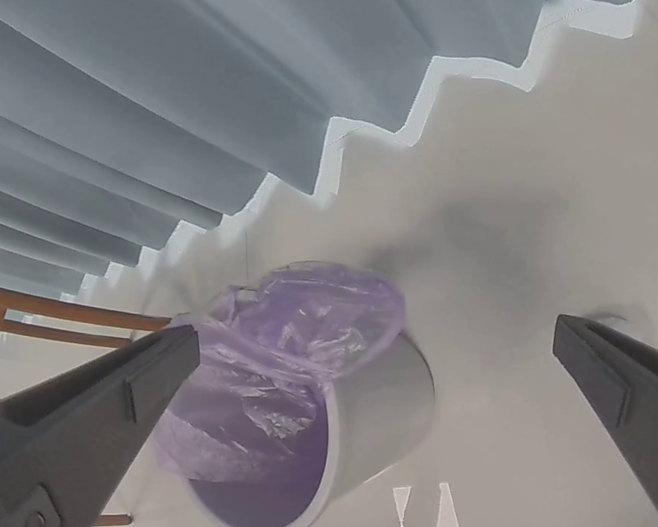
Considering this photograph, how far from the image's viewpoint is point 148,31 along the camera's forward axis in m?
0.369

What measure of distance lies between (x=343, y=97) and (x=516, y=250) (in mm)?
317

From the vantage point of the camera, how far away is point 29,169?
0.607m

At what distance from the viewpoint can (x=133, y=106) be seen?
512mm

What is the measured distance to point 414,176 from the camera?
1.781 feet

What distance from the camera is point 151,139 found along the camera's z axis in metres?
0.564

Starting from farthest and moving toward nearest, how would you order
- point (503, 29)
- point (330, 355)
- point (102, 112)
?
point (102, 112), point (503, 29), point (330, 355)

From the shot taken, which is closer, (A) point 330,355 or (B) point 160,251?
(A) point 330,355

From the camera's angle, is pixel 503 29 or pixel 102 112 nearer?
pixel 503 29

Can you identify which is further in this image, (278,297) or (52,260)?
(52,260)

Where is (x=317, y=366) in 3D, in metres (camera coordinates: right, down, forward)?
(-0.009, 0.076, 0.295)

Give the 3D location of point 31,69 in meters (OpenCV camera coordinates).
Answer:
(-0.404, -0.219, 0.401)

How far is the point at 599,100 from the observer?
0.375 m

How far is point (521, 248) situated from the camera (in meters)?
0.430

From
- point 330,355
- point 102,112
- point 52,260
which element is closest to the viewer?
point 330,355

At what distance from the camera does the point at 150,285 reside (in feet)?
3.145

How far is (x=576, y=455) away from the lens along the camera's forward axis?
363mm

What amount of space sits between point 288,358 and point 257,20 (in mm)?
362

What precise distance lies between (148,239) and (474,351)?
2.362ft

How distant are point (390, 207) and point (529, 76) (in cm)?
27.5

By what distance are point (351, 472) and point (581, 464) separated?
0.250m

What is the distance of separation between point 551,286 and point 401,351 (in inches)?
7.53

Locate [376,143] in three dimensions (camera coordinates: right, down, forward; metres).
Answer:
(0.075, -0.189, 0.595)
